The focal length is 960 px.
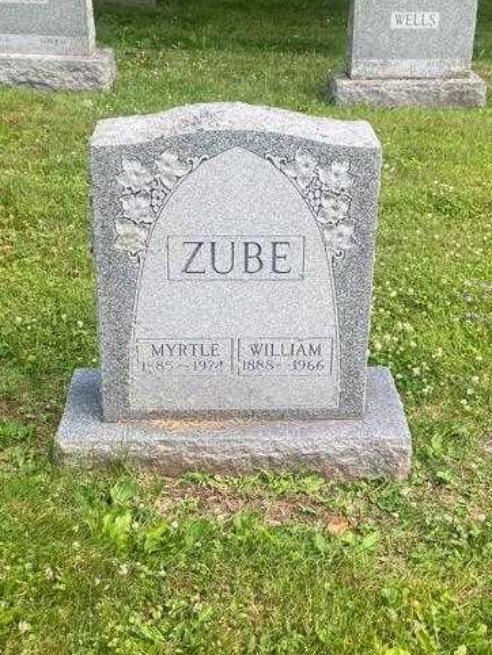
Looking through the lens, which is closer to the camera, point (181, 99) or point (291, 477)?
point (291, 477)

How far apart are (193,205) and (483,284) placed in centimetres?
276

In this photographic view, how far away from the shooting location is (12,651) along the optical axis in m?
3.19

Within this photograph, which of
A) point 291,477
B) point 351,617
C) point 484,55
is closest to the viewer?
point 351,617

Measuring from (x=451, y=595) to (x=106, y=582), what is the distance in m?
1.24

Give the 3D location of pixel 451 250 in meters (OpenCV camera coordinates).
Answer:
(1.37, -0.51, 6.35)

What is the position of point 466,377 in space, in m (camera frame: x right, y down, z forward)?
(1.12, 0.25, 4.84)

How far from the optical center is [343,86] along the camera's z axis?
31.4 ft

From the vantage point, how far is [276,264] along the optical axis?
12.4 ft

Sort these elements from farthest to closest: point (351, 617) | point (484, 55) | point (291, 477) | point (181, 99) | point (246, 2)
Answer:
point (246, 2)
point (484, 55)
point (181, 99)
point (291, 477)
point (351, 617)

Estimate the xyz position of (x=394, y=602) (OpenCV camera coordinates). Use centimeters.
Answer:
(53, 98, 342)

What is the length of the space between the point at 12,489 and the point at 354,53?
6997 millimetres

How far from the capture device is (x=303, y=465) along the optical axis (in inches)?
158

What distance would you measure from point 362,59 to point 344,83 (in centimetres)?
35

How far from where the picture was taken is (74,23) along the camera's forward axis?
9.78 metres

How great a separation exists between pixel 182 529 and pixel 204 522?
91 mm

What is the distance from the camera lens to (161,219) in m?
3.68

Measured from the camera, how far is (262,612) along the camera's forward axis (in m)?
3.38

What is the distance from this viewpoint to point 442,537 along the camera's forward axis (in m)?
3.75

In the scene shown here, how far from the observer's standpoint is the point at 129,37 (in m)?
12.0

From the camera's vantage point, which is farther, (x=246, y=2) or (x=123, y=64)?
(x=246, y=2)

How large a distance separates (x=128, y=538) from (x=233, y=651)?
2.18ft

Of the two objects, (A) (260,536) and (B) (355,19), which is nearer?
(A) (260,536)
